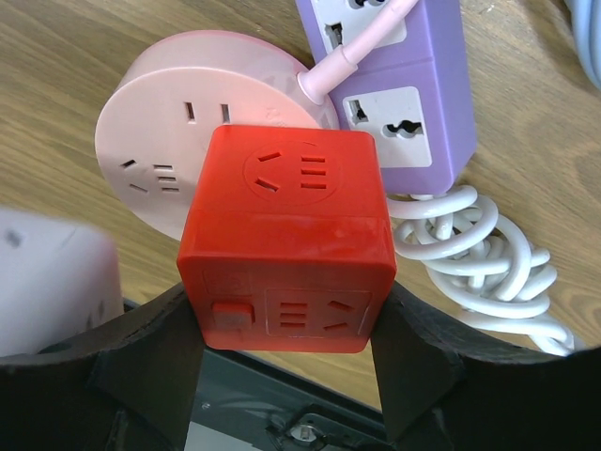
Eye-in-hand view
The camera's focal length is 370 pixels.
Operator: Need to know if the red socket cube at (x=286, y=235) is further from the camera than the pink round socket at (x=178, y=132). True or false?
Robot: false
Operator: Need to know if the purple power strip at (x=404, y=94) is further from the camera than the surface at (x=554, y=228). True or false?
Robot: false
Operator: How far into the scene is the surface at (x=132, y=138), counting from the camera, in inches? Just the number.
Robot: 5.5
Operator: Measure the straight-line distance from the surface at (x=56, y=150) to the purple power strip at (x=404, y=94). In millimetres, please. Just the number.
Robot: 210
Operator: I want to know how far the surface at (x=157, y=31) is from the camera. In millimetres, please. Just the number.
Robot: 179
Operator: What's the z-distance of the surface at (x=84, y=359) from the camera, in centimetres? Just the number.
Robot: 6.4
